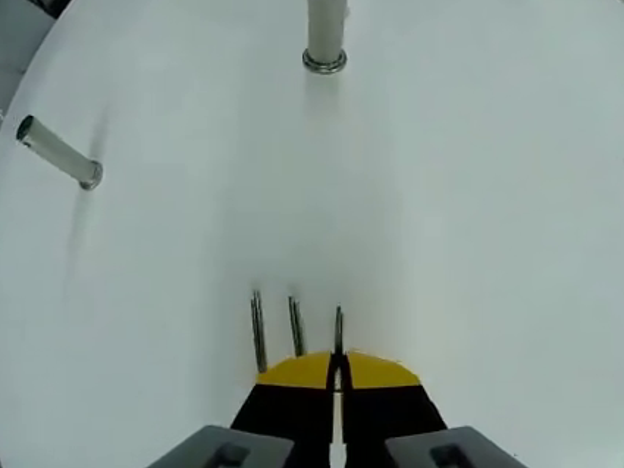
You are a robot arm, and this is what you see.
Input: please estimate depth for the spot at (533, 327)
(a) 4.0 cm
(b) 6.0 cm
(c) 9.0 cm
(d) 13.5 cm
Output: (d) 13.5 cm
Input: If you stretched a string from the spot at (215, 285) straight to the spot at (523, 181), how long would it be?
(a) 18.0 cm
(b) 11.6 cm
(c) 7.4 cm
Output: (a) 18.0 cm
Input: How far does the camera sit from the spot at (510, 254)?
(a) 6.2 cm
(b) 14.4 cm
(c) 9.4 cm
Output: (b) 14.4 cm
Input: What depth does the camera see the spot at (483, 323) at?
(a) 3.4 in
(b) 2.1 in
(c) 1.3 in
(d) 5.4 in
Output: (d) 5.4 in
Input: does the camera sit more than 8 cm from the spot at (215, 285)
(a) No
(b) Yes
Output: (b) Yes
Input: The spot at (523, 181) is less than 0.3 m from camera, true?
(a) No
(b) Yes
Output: (b) Yes
